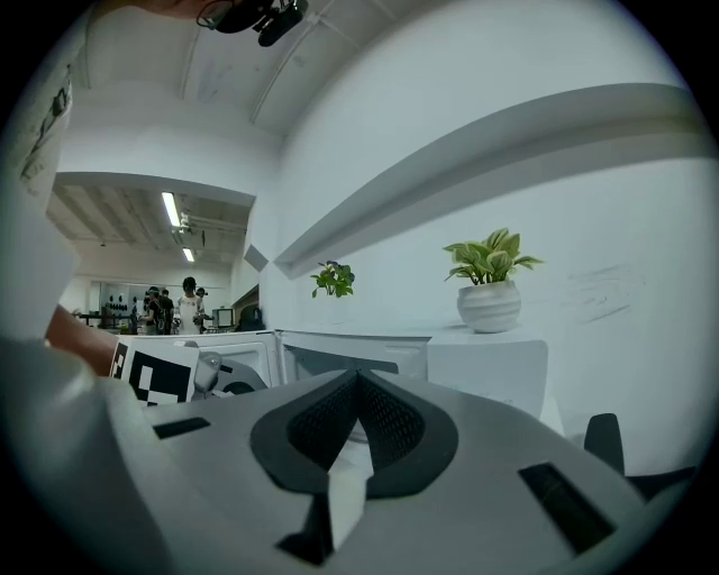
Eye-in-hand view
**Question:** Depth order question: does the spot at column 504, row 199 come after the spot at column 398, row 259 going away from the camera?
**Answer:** no

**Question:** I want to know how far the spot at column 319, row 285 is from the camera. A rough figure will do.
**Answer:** 430 mm

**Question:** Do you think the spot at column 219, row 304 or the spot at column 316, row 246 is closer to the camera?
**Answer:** the spot at column 316, row 246

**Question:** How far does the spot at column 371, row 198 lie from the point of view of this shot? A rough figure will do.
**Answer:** 638 mm

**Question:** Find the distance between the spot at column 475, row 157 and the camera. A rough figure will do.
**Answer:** 400 mm

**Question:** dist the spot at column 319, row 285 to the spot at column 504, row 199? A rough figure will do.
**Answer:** 589 mm

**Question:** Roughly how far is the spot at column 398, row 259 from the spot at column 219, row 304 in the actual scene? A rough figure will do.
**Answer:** 5296 mm

